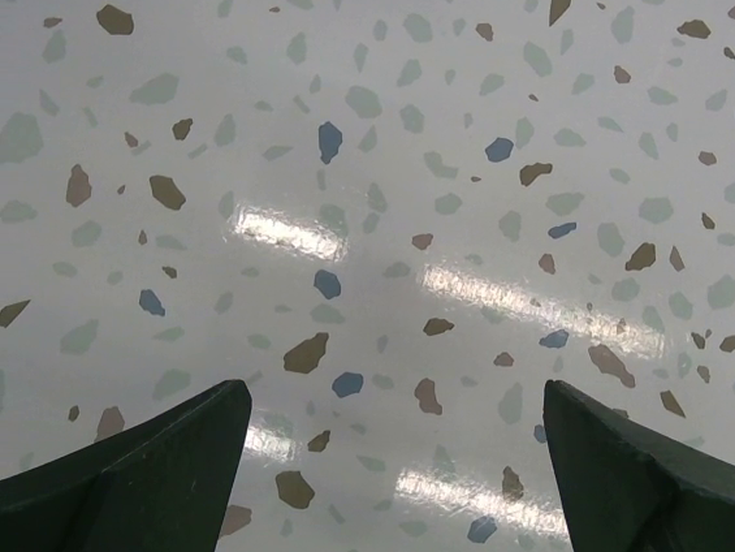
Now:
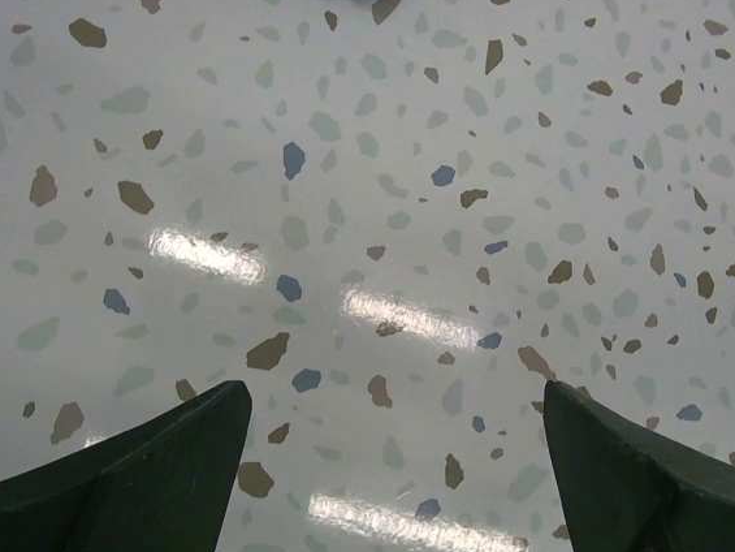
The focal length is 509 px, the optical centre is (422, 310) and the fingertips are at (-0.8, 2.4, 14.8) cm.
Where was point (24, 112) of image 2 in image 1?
[57, 109]
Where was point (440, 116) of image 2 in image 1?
[495, 80]
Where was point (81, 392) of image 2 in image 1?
[121, 396]
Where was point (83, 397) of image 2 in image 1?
[123, 401]
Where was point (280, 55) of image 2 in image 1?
[313, 24]
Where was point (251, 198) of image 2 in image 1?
[285, 187]
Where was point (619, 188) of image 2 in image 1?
[717, 151]
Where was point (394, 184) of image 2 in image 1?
[442, 162]
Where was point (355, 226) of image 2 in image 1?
[398, 213]
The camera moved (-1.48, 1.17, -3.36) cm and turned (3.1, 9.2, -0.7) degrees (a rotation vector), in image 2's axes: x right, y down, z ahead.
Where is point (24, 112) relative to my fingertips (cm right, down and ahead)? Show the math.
Same point in image 1: (57, 109)
Lens distortion: small
With the camera's turn undone = (57, 109) rotated by (-3.1, -9.2, 0.7) degrees = (-71, 109)
Parallax in x = -71 - 24 = -95 px
Pixels from centre = -71 - 422 = -493 px
Depth = (focal length × move right - pixels from centre × move ahead) / parallax = (509 × (-1.48) - (-493) × (-3.36)) / (-95) = (-753.32 - 1656.48) / (-95) = -2409.8 / (-95) = 25.4 cm
Right of the camera ≈ -20.2 cm
Down from the camera ≈ -10.0 cm
From the fingertips = (right, down, depth) - fingertips = (-20.2, -10.0, 25.4) - (-0.8, 2.4, 14.8) = (-19.4, -12.4, 10.6) cm
Between the fingers? no
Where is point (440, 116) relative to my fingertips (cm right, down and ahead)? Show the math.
Same point in image 1: (495, 80)
Lens distortion: small
With the camera's turn undone = (495, 80) rotated by (-3.1, -9.2, 0.7) degrees = (415, 115)
Parallax in x = 415 - 440 = -25 px
Pixels from centre = 415 - 422 = -7 px
Depth = (focal length × move right - pixels from centre × move ahead) / parallax = (509 × (-1.48) - (-7) × (-3.36)) / (-25) = (-753.32 - 23.52) / (-25) = -776.84 / (-25) = 31.1 cm
Right of the camera = (x - centre x) × depth / focal length = (440 - 422) × 31.1 / 509 = 1.1 cm
Down from the camera = (y - centre y) × depth / focal length = (116 - 310) × 31.1 / 509 = -11.9 cm
From the fingertips = (right, down, depth) - fingertips = (1.1, -11.9, 31.1) - (-0.8, 2.4, 14.8) = (1.9, -14.3, 16.3) cm
Between the fingers? no
